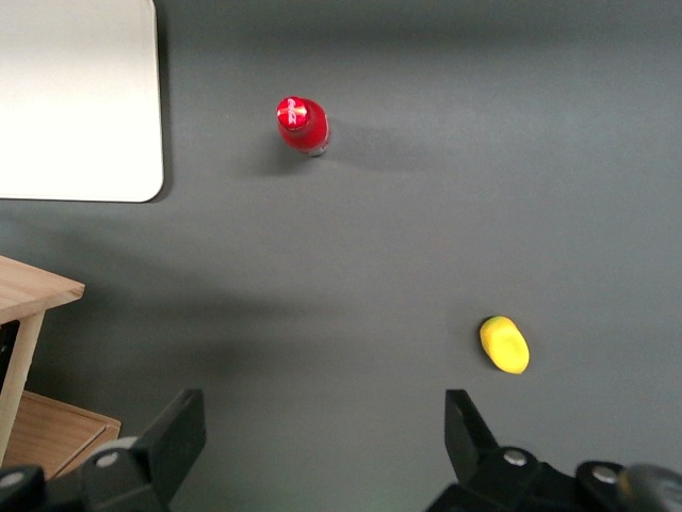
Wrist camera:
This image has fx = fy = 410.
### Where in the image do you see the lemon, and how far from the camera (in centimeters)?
x=505, y=346, 54.4 centimetres

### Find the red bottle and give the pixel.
x=302, y=123

